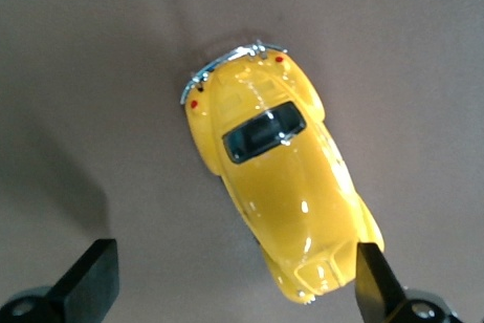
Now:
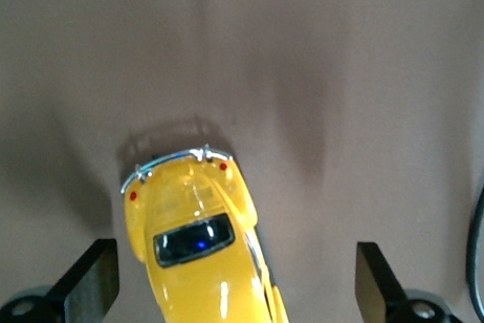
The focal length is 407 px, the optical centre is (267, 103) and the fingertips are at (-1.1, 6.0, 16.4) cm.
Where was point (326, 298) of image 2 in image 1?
[410, 201]
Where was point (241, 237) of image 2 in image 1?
[312, 124]
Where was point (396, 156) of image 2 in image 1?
[459, 32]
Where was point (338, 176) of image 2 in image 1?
[400, 63]
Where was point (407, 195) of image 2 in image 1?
[477, 75]
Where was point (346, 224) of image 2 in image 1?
[417, 115]
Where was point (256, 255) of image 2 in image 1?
[330, 145]
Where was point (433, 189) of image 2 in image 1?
out of view
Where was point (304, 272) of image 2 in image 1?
[382, 174]
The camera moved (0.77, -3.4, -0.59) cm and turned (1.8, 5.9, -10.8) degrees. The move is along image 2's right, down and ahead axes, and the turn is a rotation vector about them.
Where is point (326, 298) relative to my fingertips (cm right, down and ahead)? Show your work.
In image 1: (410, 201)
Lens distortion: small
Without the rotation = (410, 201) rotated by (-1.8, -5.9, 10.8) degrees = (344, 232)
Disparity in y = 232 - 298 = -66 px
Pixels from centre = 232 - 103 = 129 px
Depth = (focal length · move down - pixels from centre · move ahead) / disparity = (407 · (-3.4) - 129 · (-0.59)) / (-66) = (-1383.8 - (-76.11)) / (-66) = -1307.69 / (-66) = 19.8 cm
Right of the camera = (x - centre x) · depth / focal length = (326 - 267) · 19.8 / 407 = 2.9 cm
Down from the camera = (y - centre y) · depth / focal length = (298 - 103) · 19.8 / 407 = 9.5 cm
Offset = (right, down, depth) - fingertips = (2.9, 9.5, 19.8) - (-1.1, 6.0, 16.4) = (4.0, 3.5, 3.4) cm
Would closing now pinch that exact spot? no
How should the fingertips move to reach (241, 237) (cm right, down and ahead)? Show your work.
In image 1: (312, 124)
Lens distortion: small
Without the rotation = (312, 124) rotated by (-1.8, -5.9, 10.8) degrees = (264, 141)
Disparity in y = 141 - 237 = -96 px
Pixels from centre = 141 - 103 = 38 px
Depth = (focal length · move down - pixels from centre · move ahead) / disparity = (407 · (-3.4) - 38 · (-0.59)) / (-96) = (-1383.8 - (-22.42)) / (-96) = -1361.38 / (-96) = 14.2 cm
Right of the camera = (x - centre x) · depth / focal length = (241 - 267) · 14.2 / 407 = -0.9 cm
Down from the camera = (y - centre y) · depth / focal length = (237 - 103) · 14.2 / 407 = 4.7 cm
Offset = (right, down, depth) - fingertips = (-0.9, 4.7, 14.2) - (-1.1, 6.0, 16.4) = (0.2, -1.3, -2.2) cm
Would closing now pinch that exact spot? maybe
